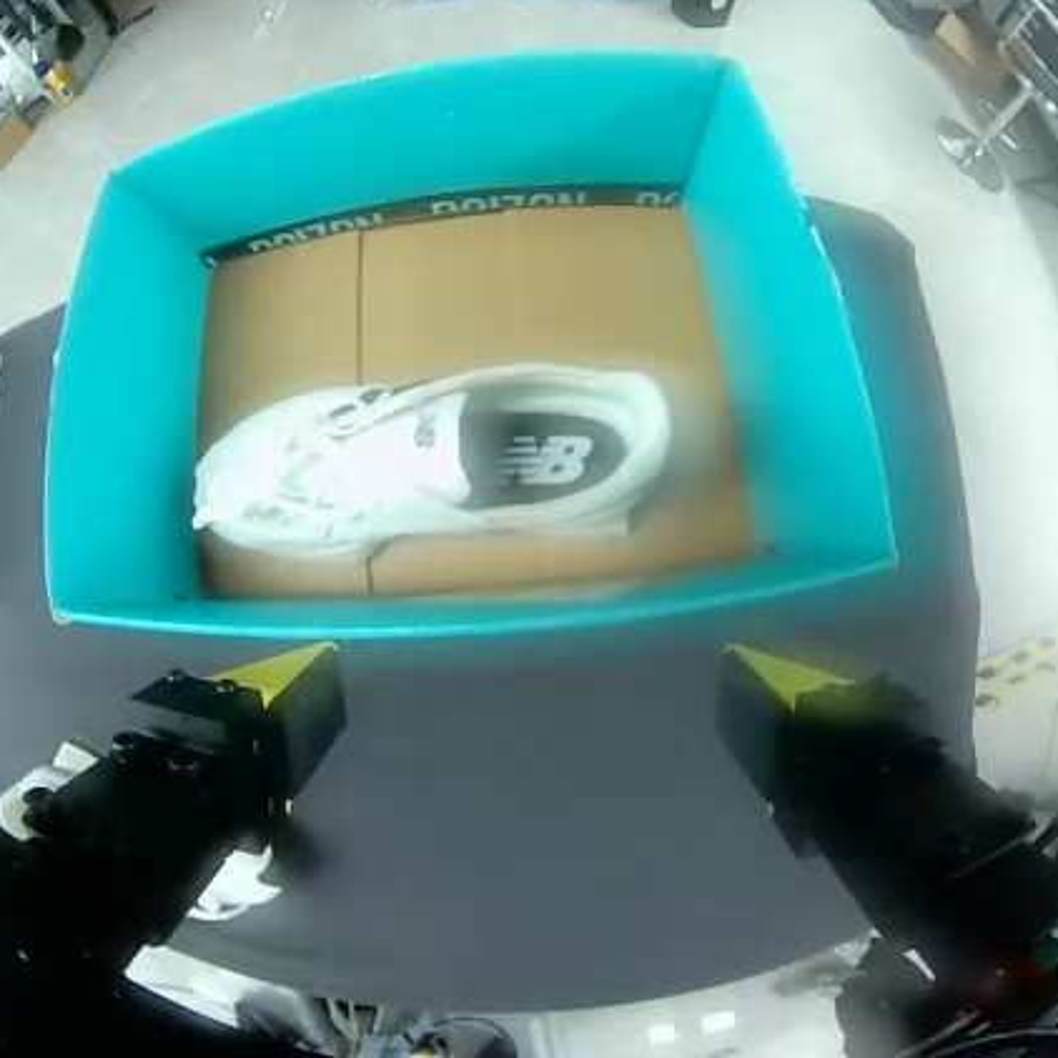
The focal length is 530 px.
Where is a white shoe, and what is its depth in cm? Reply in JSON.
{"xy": [334, 475], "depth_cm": 24.9}
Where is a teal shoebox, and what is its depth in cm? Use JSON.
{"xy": [668, 129], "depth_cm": 28.3}
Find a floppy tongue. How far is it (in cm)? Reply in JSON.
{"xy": [412, 450], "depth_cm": 23.5}
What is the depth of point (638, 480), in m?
0.25
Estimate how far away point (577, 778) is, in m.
0.31
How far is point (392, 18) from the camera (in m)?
1.37
